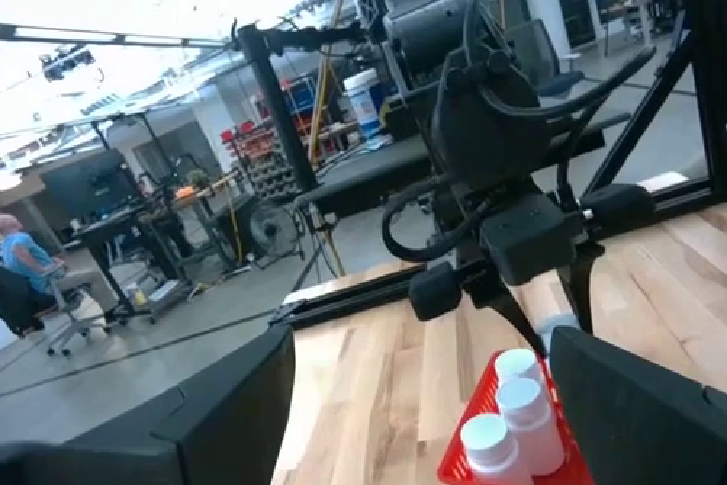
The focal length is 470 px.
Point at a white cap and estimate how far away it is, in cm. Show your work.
Position in the image: (517, 360)
Edge pixels: (495, 367), (537, 364)
Size in the image = √((537 - 495)² + (367 - 364)²) = 42 px
Physical size ≈ 3.5 cm
Depth = focal length × physical size / size in the image = 470 × 3.5 / 42 = 39.2 cm
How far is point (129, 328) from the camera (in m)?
3.901
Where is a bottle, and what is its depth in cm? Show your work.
Position in the image: (498, 465)
Edge pixels: (471, 466), (519, 446)
Size in the image = √((519 - 471)² + (466 - 446)²) = 52 px
Physical size ≈ 3.8 cm
Depth = focal length × physical size / size in the image = 470 × 3.8 / 52 = 34.3 cm
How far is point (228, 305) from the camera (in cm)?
347.5
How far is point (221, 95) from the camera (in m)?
4.645
